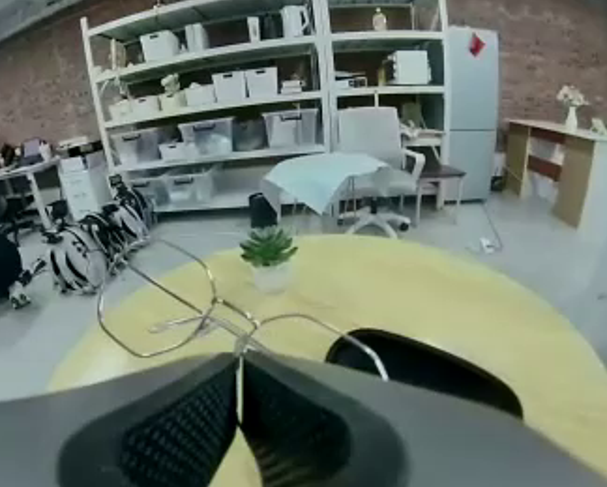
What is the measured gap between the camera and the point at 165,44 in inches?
65.98

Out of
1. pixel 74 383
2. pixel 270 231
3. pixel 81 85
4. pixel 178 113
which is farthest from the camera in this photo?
pixel 81 85

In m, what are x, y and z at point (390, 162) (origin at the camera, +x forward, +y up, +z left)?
(2.036, 0.583, -0.653)

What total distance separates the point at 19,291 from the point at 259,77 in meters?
2.33

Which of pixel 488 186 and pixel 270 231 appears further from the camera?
pixel 488 186

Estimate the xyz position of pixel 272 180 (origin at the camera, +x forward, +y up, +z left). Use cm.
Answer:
(118.0, 26.7, 12.7)

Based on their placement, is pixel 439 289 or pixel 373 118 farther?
pixel 373 118

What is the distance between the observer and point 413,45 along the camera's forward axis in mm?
2191

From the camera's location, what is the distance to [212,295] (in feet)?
1.25

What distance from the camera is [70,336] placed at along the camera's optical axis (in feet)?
3.81

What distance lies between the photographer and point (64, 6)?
1.71m

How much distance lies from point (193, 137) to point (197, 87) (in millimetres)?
416

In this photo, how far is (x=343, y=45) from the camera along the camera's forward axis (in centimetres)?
203.0

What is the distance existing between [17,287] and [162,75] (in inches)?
86.73

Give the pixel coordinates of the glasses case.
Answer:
[428,373]

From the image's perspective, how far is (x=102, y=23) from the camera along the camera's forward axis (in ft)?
6.36

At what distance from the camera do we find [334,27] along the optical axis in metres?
2.21

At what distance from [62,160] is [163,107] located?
130.6 centimetres
